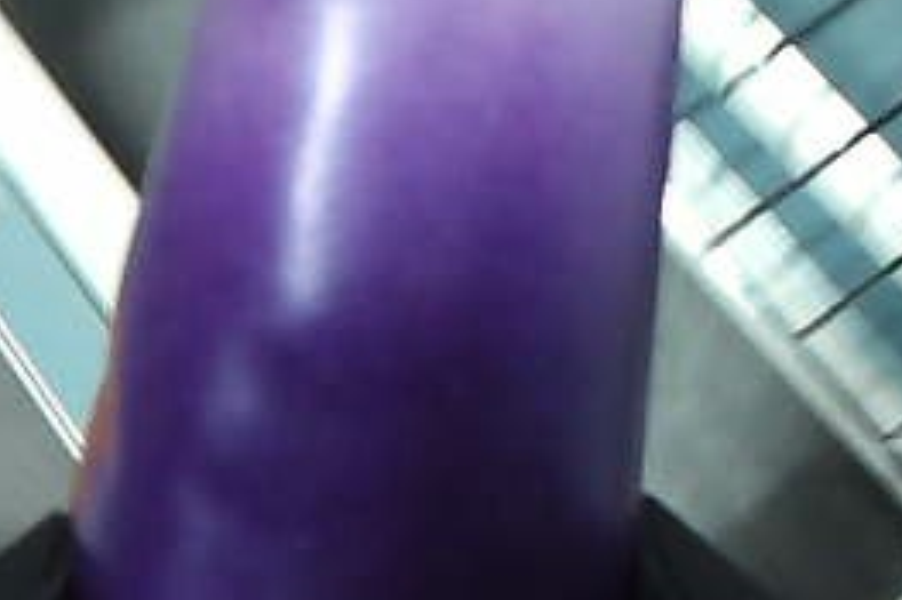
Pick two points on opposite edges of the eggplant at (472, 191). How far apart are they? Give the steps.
Physical span ≈ 3.5 cm
Edges: (151, 170), (661, 204)
Span in pixels = √((661 − 151)² + (204 − 170)²) = 511 px
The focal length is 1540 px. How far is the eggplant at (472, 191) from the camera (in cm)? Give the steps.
Distance from the camera = focal length × physical span / span in pixels = 1540 × 3.5 / 511 = 10.5 cm
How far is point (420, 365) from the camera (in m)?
0.096
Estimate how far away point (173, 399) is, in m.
0.101
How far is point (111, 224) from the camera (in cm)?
33.3
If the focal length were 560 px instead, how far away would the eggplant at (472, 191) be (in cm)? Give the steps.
Distance from the camera = focal length × physical span / span in pixels = 560 × 3.5 / 511 = 3.8 cm
